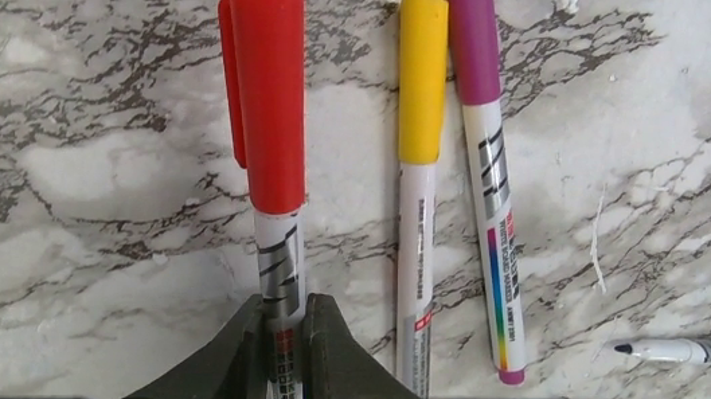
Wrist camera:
(1) fingers to the red cap located at <262, 15> how far
Measure in inches.
Solution: 3.5 inches
